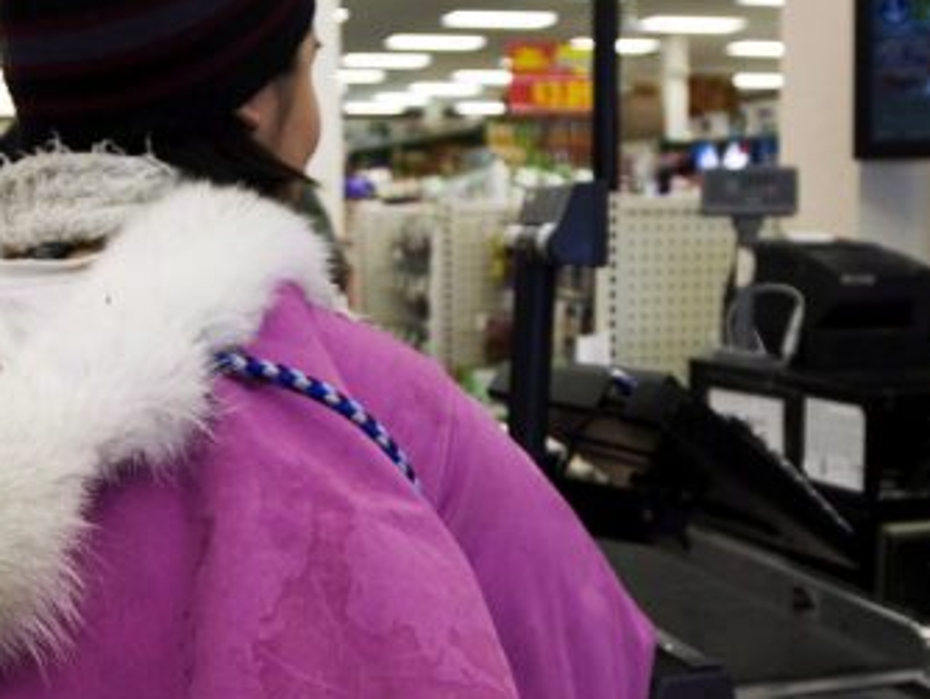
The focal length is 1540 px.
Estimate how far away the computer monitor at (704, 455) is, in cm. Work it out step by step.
Endpoints: (551, 474), (850, 524)
Physical size: about 32.2 cm
Size in pixels = sqrt((850 - 551)^2 + (524 - 474)^2) = 303 px
Depth = focal length * physical size / size in pixels = 1540 * 32.2 / 303 = 163.7 cm
